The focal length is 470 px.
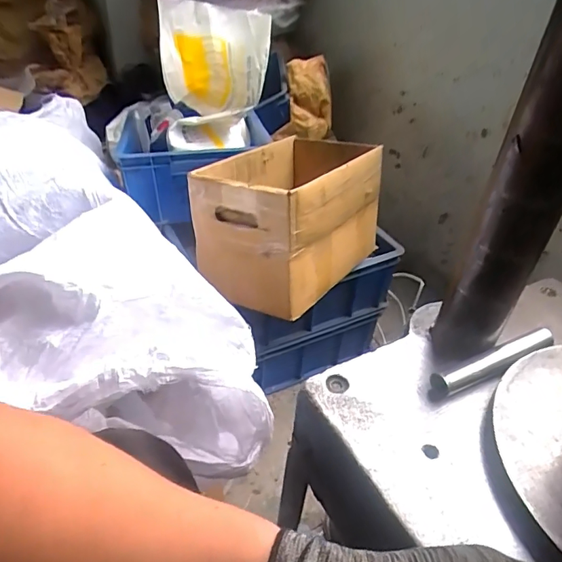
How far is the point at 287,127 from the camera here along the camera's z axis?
46.23 inches

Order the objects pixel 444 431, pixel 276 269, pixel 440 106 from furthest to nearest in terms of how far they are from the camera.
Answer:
pixel 440 106 > pixel 276 269 > pixel 444 431

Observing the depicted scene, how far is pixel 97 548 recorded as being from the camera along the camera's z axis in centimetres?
23.3

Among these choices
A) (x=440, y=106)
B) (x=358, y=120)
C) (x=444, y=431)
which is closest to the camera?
(x=444, y=431)

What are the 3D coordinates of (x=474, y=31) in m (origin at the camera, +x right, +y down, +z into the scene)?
(0.449, -0.580, 1.097)

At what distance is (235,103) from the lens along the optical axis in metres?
0.958

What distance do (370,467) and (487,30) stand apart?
1.077 meters

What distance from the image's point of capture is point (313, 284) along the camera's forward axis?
0.718 m

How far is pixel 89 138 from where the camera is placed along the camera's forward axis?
1.151 meters

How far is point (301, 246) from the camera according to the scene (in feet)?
2.175

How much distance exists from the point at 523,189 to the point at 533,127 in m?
0.049

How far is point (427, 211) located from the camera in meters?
1.233

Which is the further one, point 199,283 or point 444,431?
point 199,283

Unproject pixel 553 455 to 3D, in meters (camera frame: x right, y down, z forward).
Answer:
(0.228, 0.146, 0.395)

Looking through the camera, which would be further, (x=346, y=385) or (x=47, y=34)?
(x=47, y=34)

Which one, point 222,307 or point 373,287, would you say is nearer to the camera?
point 222,307

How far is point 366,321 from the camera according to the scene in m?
0.974

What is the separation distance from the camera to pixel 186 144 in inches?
36.56

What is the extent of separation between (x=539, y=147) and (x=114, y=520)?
0.368 meters

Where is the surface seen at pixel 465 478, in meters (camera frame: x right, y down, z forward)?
(0.153, 0.164, 0.391)

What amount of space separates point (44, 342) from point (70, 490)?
0.277m

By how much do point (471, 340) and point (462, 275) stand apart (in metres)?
0.079

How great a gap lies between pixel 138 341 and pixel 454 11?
1.077m
